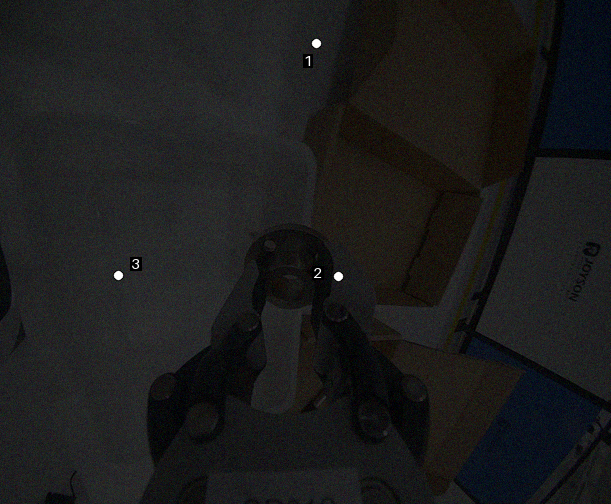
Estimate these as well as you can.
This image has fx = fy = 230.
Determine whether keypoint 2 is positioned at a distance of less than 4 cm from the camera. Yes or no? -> no
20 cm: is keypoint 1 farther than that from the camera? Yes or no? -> yes
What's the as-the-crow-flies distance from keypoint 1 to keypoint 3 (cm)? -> about 34.4 cm
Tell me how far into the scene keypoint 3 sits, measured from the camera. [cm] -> about 23.9 cm
